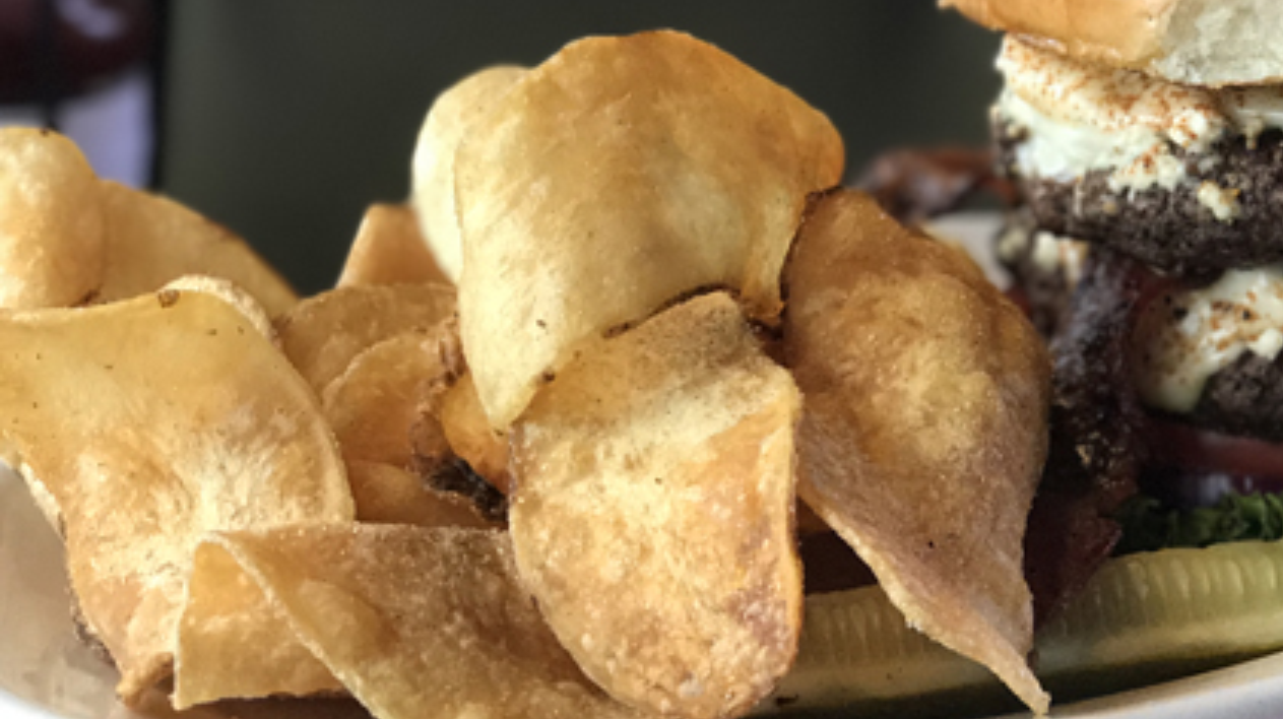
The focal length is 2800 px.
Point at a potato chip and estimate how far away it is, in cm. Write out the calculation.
Position in the image: (921, 425)
Endpoints: (848, 193), (1037, 711)
Size in the image = sqrt((1037 - 848)^2 + (711 - 193)^2) = 551 px
True size: about 8.3 cm
Depth = focal length * true size / size in the image = 2800 * 8.3 / 551 = 42.2 cm
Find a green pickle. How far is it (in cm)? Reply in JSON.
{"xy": [1110, 626], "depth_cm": 44.0}
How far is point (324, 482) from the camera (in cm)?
42.3
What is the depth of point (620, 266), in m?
0.411
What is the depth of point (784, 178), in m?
0.434
